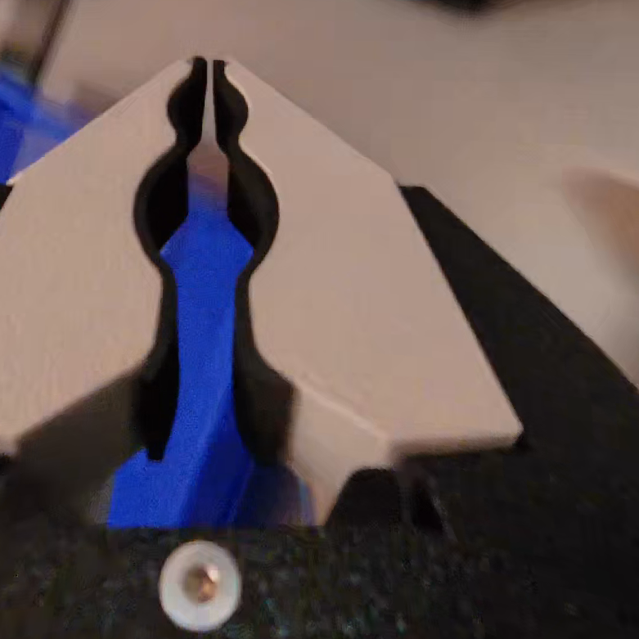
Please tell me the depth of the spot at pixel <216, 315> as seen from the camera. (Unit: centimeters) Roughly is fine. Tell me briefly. Approximately 29 cm.
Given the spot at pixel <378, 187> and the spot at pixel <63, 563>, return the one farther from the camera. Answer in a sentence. The spot at pixel <378, 187>, it's more distant.
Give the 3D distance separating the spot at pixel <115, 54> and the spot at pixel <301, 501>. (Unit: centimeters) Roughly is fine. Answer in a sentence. I'd say 28 cm.
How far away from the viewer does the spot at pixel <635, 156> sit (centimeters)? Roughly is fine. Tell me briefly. About 20 cm from the camera.
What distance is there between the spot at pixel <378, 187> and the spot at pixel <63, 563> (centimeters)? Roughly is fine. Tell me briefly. 6 cm
